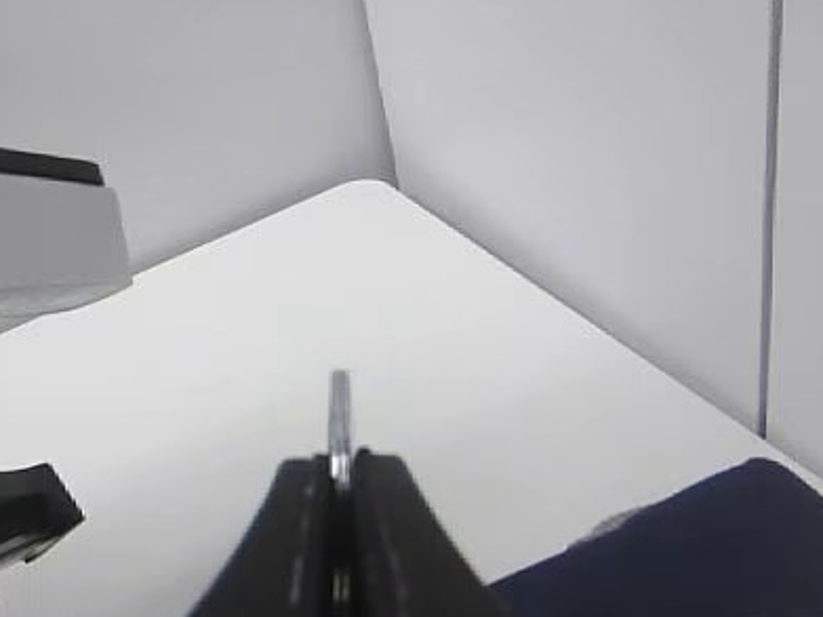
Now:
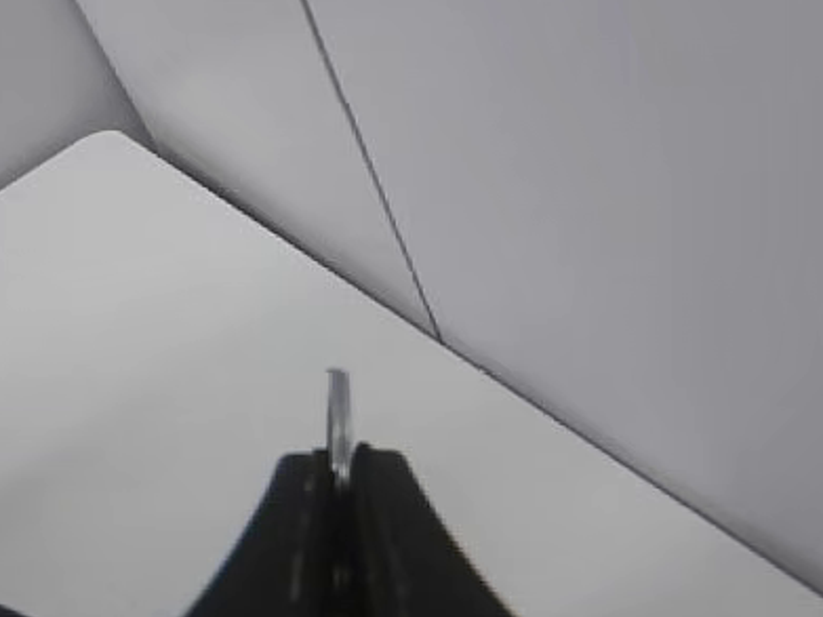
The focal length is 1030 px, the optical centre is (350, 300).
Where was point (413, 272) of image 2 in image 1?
[749, 369]
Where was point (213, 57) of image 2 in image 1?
[570, 151]
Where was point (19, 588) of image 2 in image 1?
hidden
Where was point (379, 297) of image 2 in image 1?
[681, 382]
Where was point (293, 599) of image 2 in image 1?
on the gripper
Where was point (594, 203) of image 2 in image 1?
out of view
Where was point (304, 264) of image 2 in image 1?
[601, 339]
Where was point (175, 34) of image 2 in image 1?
[521, 122]
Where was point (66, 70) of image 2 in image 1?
[338, 121]
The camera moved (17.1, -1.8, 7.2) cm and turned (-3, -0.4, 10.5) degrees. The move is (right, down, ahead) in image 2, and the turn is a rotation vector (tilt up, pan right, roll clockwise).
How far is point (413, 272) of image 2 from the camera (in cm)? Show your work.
Match in image 1: (749, 369)
Lens distortion: small
Corrected for the turn = (749, 369) rotated by (3, 0.4, -10.5) degrees = (758, 241)
Parallax in x = 758 - 413 = 345 px
Pixels from centre = 758 - 350 = 408 px
Depth = (focal length × move right - pixels from centre × move ahead) / parallax = (1030 × 17.1 - 408 × 7.2) / 345 = (17613 - 2937.6) / 345 = 14675.4 / 345 = 42.5 cm
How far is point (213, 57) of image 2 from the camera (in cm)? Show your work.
Match in image 1: (570, 151)
Lens distortion: small
Corrected for the turn = (570, 151) rotated by (3, 0.4, -10.5) degrees = (544, 57)
Parallax in x = 544 - 213 = 331 px
Pixels from centre = 544 - 350 = 194 px
Depth = (focal length × move right - pixels from centre × move ahead) / parallax = (1030 × 17.1 - 194 × 7.2) / 331 = (17613 - 1396.8) / 331 = 16216.2 / 331 = 49.0 cm
